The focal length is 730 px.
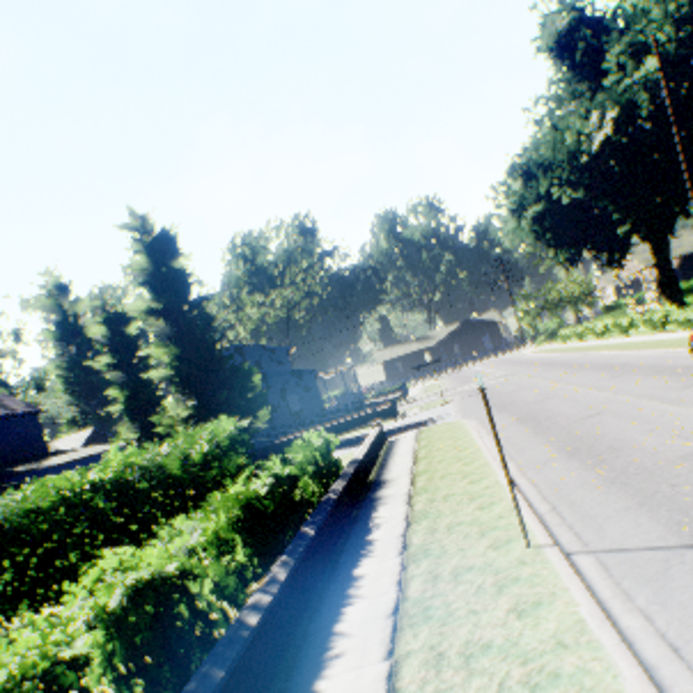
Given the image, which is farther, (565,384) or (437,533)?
(565,384)

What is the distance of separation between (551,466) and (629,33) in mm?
40072

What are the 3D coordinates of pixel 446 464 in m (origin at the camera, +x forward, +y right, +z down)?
(18.81, 2.61, 3.17)

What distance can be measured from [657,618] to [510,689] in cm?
170

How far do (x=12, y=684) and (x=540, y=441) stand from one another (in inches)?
613

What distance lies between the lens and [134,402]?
60926 mm

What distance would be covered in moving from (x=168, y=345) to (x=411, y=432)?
63.8 feet

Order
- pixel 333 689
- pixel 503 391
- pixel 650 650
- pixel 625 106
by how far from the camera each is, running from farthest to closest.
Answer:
pixel 625 106 → pixel 503 391 → pixel 333 689 → pixel 650 650

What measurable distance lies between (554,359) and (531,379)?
45.3 ft

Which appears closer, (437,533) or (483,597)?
(483,597)

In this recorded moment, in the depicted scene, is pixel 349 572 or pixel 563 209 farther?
pixel 563 209

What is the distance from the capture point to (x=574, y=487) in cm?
1235

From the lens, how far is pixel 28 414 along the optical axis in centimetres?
4199

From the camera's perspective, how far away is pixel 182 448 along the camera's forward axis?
49.6 feet

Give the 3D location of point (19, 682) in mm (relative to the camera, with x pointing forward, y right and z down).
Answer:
(4571, -2163, 2228)

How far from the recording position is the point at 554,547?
355 inches

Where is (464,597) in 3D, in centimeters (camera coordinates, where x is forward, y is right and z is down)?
(815, 139, 295)

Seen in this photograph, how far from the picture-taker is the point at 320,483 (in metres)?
17.2

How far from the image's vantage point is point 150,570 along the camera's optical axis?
23.3 feet

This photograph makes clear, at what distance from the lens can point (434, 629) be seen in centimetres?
743

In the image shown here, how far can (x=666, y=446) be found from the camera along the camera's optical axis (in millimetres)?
13243

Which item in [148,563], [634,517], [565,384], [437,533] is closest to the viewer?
[148,563]

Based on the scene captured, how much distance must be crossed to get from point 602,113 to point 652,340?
16.5m
